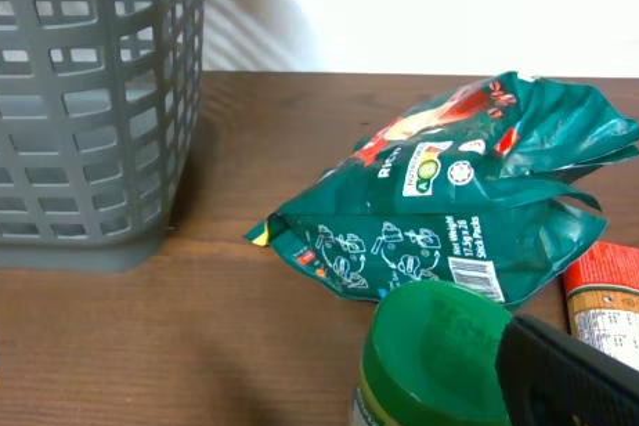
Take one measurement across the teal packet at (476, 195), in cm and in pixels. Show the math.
Actual size ≈ 20.4 cm
Edges: (347, 296), (604, 97)
Size in pixels = √((604 - 347)² + (296 - 97)²) = 325 px
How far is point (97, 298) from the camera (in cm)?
30.5
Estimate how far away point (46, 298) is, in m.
0.304
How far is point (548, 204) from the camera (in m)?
0.226
